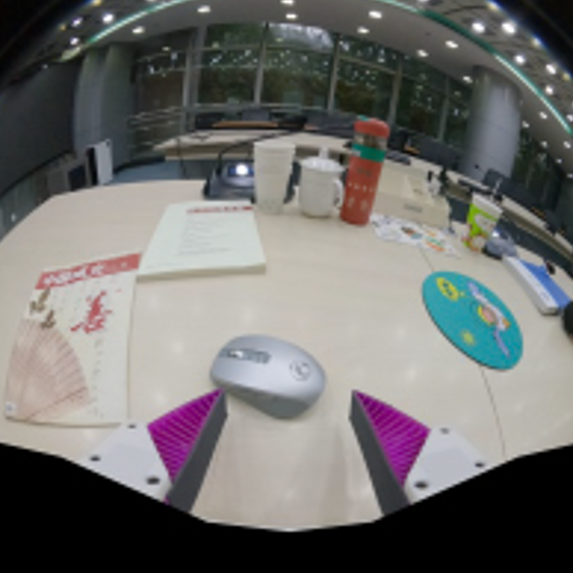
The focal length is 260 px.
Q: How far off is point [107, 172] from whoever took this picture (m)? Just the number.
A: 3.121
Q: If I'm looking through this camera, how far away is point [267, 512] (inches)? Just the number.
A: 5.2
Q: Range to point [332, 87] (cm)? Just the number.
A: 385.9
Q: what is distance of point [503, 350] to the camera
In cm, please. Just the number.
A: 26.7
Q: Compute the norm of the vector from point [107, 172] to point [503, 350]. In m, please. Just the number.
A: 4.743
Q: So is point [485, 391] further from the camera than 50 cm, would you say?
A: no
